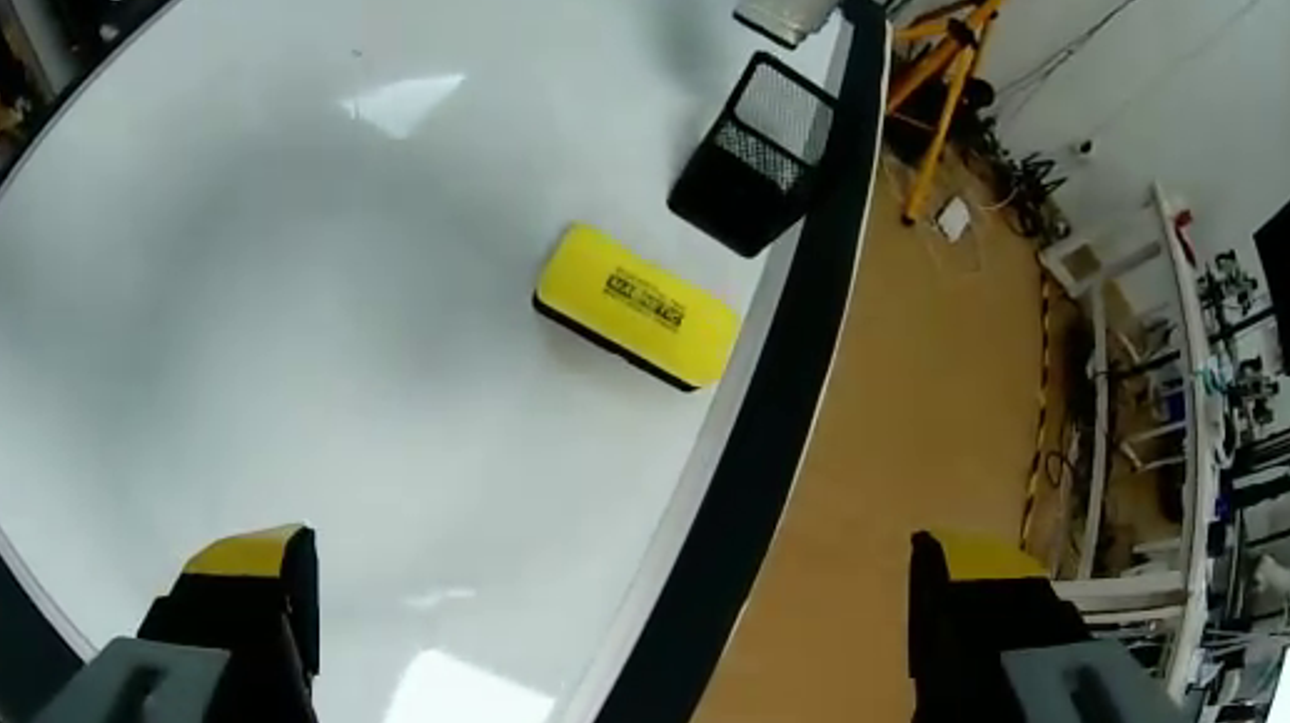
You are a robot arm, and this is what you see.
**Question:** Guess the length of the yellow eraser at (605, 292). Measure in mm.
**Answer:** 111mm.

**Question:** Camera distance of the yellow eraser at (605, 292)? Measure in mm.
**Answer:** 279mm.

